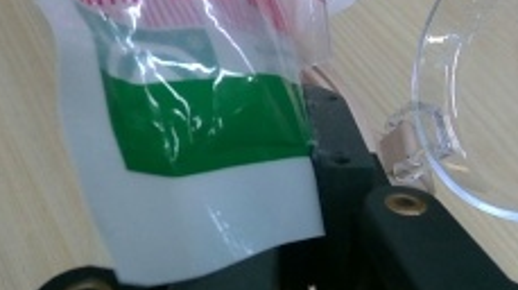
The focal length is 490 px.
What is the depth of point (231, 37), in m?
0.077
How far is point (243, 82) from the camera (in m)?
0.076
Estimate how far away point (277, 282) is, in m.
0.067
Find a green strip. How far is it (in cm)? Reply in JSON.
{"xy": [195, 125], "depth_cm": 7.2}
